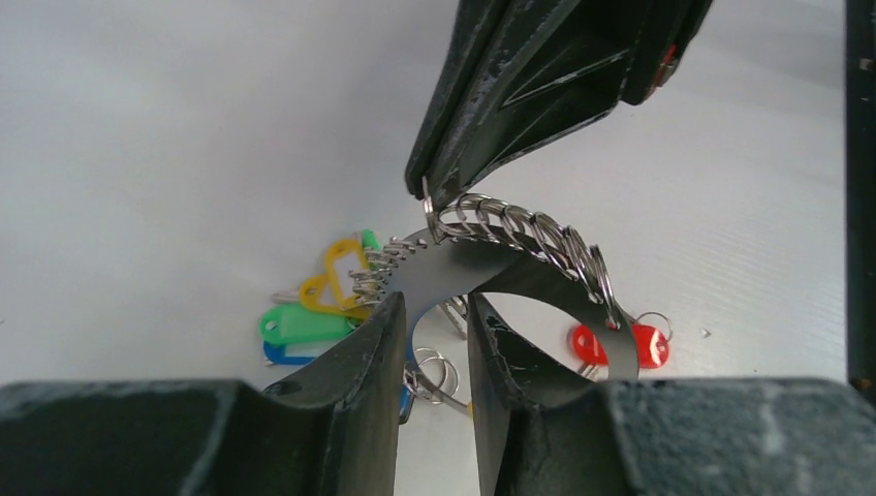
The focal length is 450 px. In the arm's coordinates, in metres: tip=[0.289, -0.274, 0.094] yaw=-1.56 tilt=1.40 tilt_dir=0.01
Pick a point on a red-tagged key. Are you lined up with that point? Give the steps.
Red-tagged key: at (652, 345)
Going straight down, the gripper lands at: (435, 303)
Offset right in the picture ≈ 0.108 m
Offset up in the picture ≈ 0.010 m (measured parallel to the ground, though from here the point appears below the landing spot)
Picture right, in the arm's axes = (cos(yaw), sin(yaw)) = (cos(-1.56), sin(-1.56)) = (0.011, -1.000)
Picture up, in the arm's axes = (-sin(yaw), cos(yaw)) = (1.000, 0.011)
Move = offset right × picture right + offset up × picture up = 0.108 × (0.011, -1.000) + 0.010 × (1.000, 0.011) = (0.011, -0.108) m
Target = tip + move = (0.289, -0.274) + (0.011, -0.108) = (0.300, -0.382) m
Distance to move = √(0.011² + (-0.108)²) = 0.109 m
Lined up (within 0.02 m)? 0.109 ≥ 0.02, so no
